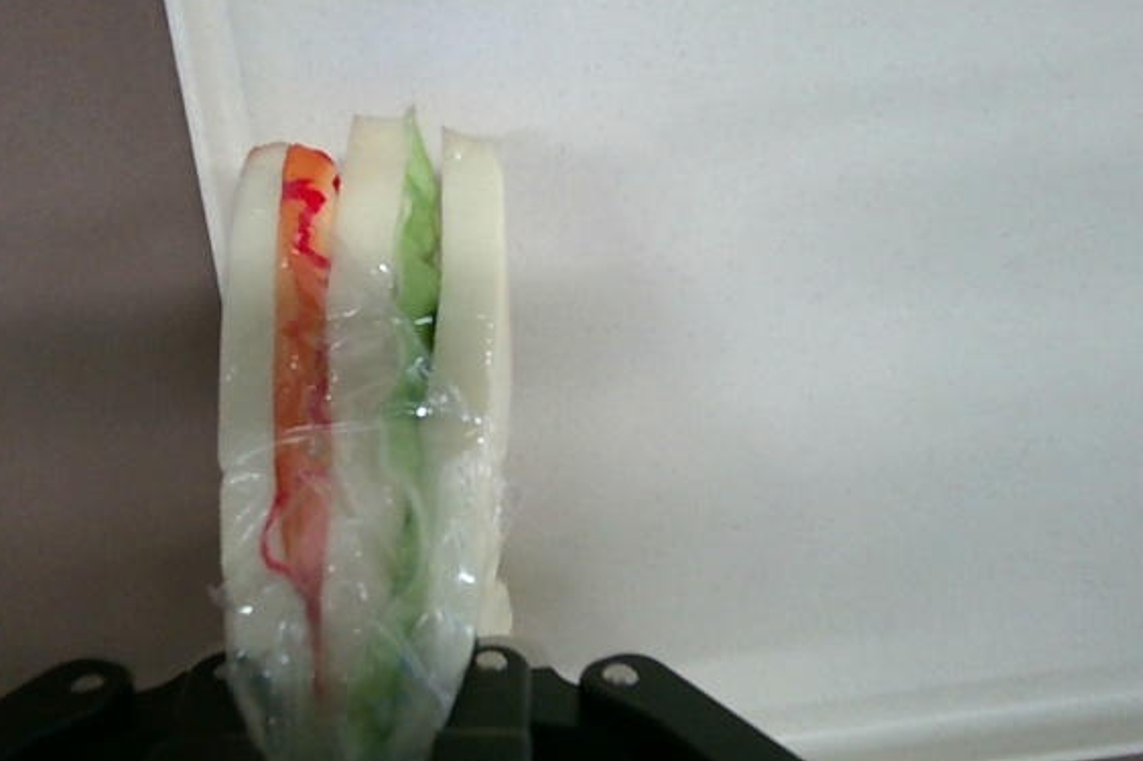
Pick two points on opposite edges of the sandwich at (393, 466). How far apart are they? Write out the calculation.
Real size ≈ 4.1 cm
Endpoints: (222, 466), (504, 466)
Size in pixels = 504 − 222 = 282 px
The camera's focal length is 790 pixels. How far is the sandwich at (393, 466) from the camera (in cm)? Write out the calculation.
Distance = focal length × real size / size in pixels = 790 × 4.1 / 282 = 11.5 cm
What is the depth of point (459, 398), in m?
0.116
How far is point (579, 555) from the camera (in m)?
0.204
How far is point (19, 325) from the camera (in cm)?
19.3
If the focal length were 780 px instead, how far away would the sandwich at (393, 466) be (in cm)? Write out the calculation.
Distance = focal length × real size / size in pixels = 780 × 4.1 / 282 = 11.3 cm
